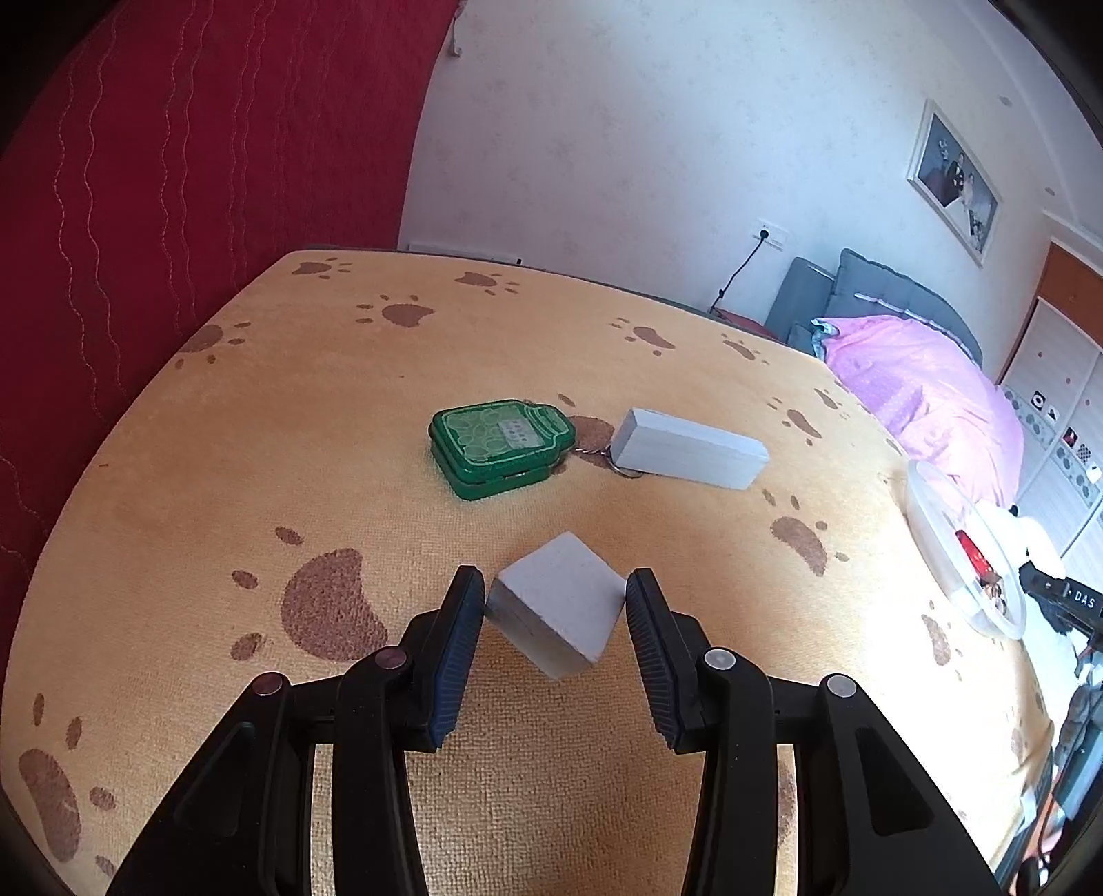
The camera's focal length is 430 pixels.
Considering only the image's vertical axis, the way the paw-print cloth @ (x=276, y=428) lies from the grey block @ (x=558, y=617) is up.
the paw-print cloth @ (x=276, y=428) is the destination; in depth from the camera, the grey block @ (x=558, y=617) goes farther
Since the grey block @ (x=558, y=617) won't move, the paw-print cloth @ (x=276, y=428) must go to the right in the image to meet it.
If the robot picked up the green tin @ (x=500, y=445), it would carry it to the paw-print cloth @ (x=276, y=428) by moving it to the left in the frame.
